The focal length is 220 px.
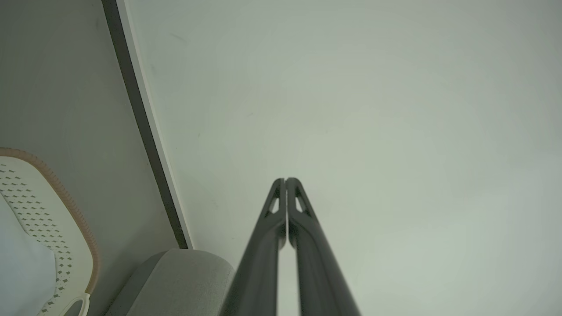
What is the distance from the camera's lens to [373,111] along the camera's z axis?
2.141ft

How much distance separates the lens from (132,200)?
0.677 m

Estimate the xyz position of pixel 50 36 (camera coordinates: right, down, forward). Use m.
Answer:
(-0.482, -0.274, 0.411)

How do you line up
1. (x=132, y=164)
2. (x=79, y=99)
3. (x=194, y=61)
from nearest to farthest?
(x=79, y=99) → (x=194, y=61) → (x=132, y=164)

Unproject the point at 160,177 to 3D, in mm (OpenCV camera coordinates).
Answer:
(-447, 37, 784)

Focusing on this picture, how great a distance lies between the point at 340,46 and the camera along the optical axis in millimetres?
571

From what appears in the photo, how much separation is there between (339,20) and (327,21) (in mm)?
30

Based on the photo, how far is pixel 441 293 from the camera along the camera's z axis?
1.069 meters

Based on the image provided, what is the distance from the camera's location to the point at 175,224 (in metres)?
0.895

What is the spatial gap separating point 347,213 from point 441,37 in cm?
62.7

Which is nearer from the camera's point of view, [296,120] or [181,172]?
[296,120]

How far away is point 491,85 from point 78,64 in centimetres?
110.5

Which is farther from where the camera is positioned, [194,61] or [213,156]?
[213,156]

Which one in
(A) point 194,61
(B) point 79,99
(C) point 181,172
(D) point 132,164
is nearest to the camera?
(B) point 79,99

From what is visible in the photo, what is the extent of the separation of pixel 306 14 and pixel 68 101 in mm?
601

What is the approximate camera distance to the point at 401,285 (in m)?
1.042

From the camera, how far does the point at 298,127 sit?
68.1 centimetres

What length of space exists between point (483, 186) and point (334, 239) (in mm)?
588

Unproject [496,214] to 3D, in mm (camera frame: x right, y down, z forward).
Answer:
(849, 184, 811)

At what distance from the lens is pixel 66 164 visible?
0.463m

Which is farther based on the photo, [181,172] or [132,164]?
[181,172]

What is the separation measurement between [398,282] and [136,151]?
1266mm

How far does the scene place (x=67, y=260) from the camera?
1.240 ft
